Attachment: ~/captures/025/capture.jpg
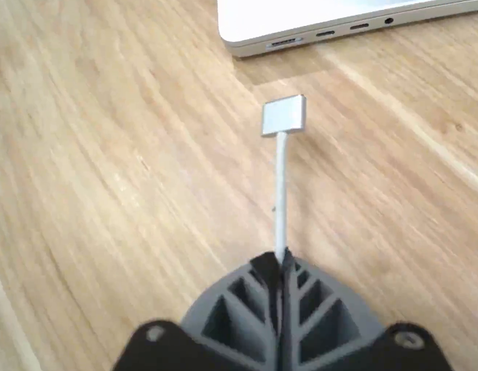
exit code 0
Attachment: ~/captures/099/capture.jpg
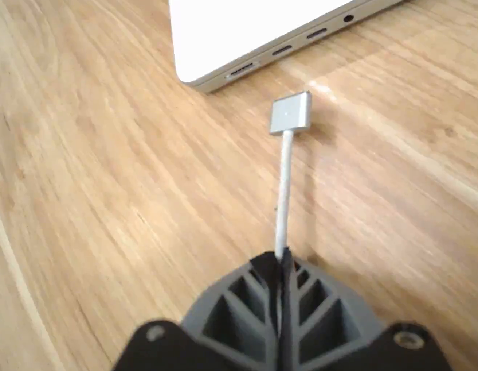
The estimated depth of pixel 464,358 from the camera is 0.09 m.
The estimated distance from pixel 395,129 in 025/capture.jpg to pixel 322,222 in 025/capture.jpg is 0.05 m.
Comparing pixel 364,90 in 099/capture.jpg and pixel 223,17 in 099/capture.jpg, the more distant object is pixel 223,17 in 099/capture.jpg.
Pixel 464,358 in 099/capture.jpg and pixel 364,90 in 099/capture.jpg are 0.09 m apart.
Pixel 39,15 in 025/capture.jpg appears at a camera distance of 0.23 m.
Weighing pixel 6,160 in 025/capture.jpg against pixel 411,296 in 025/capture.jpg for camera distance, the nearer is pixel 411,296 in 025/capture.jpg.
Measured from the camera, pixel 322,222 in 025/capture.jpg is 0.14 m away.
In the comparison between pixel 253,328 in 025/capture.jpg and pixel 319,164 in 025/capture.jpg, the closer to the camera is pixel 253,328 in 025/capture.jpg.
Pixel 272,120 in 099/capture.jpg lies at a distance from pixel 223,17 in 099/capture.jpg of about 0.05 m.
